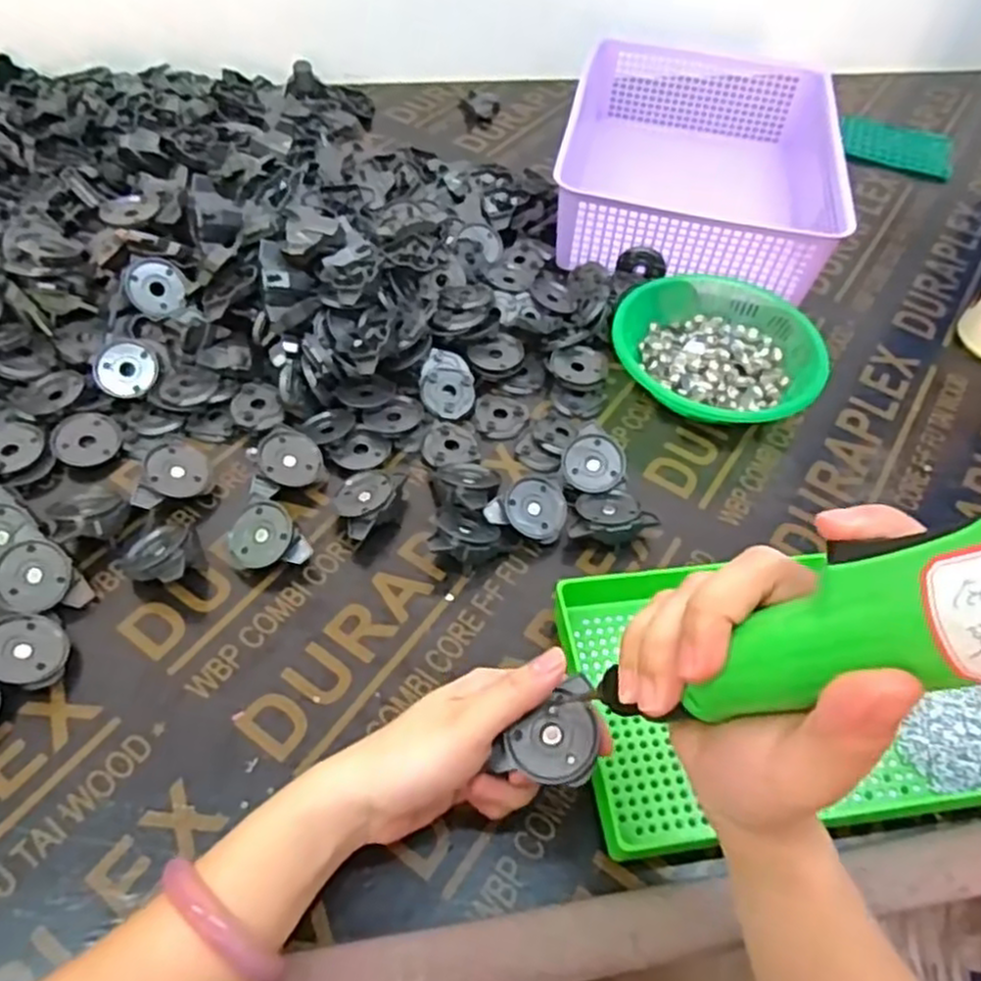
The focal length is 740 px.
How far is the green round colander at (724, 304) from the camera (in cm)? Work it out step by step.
Endpoints: (612, 335), (830, 367)
Actual size ~ 17.5 cm
Size in pixels = sqrt((830 - 612)**2 + (367 - 335)**2) = 220 px
Distance from the camera = focal length * actual size / size in pixels = 740 * 17.5 / 220 = 58.9 cm
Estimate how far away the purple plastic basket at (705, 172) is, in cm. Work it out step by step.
Endpoints: (554, 172), (848, 172)
Actual size ~ 28.7 cm
Size in pixels = 848 - 554 = 294 px
Distance from the camera = focal length * actual size / size in pixels = 740 * 28.7 / 294 = 72.2 cm
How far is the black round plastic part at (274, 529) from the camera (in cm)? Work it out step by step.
Endpoints: (258, 475), (258, 570)
Actual size ~ 6.0 cm
Size in pixels = 570 - 475 = 95 px
Distance from the camera = focal length * actual size / size in pixels = 740 * 6.0 / 95 = 46.7 cm
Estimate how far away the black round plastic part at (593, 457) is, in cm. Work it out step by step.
Endpoints: (560, 462), (626, 462)
Actual size ~ 4.6 cm
Size in pixels = 626 - 560 = 66 px
Distance from the camera = focal length * actual size / size in pixels = 740 * 4.6 / 66 = 51.6 cm
